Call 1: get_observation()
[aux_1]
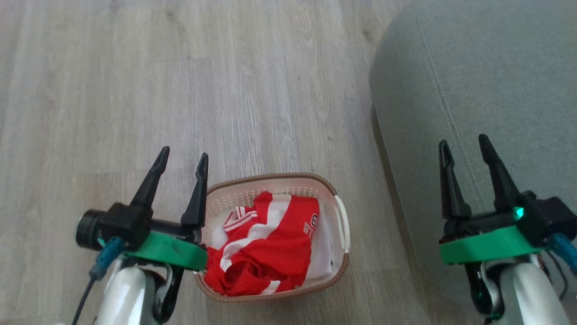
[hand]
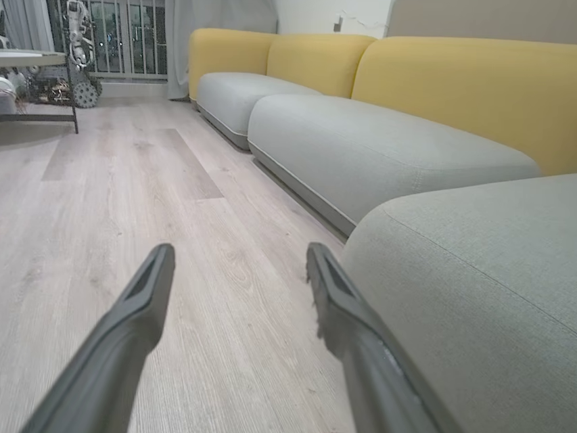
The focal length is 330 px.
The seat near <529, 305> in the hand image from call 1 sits 0.42 m from the camera.
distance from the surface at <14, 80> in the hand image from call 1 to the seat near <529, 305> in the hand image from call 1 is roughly 3.39 m
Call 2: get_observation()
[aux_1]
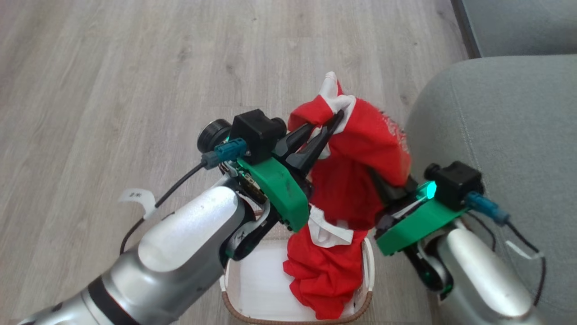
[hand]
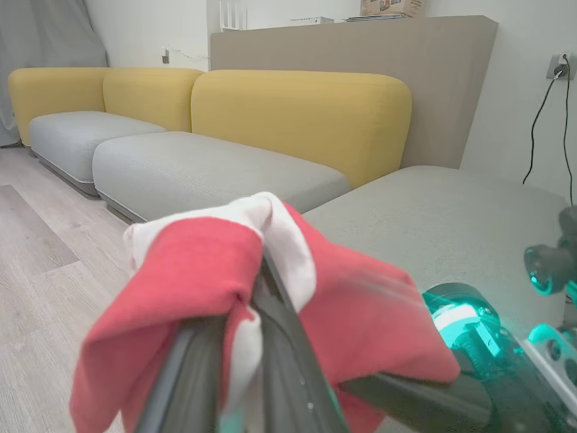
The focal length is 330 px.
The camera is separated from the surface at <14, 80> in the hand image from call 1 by 2.37 m.
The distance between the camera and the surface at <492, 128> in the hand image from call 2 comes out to 1.45 m.
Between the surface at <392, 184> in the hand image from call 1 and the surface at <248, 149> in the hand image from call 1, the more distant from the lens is the surface at <248, 149> in the hand image from call 1.
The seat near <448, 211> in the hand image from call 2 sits 0.90 m from the camera.
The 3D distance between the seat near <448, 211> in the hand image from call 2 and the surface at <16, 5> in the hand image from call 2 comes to 3.49 m.
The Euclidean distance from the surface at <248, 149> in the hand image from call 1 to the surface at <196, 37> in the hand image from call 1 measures 1.34 m.
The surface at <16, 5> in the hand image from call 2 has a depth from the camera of 2.38 m.
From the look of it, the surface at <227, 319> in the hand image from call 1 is 0.77 m from the camera.
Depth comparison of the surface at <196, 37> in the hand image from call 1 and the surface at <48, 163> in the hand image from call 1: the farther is the surface at <196, 37> in the hand image from call 1.
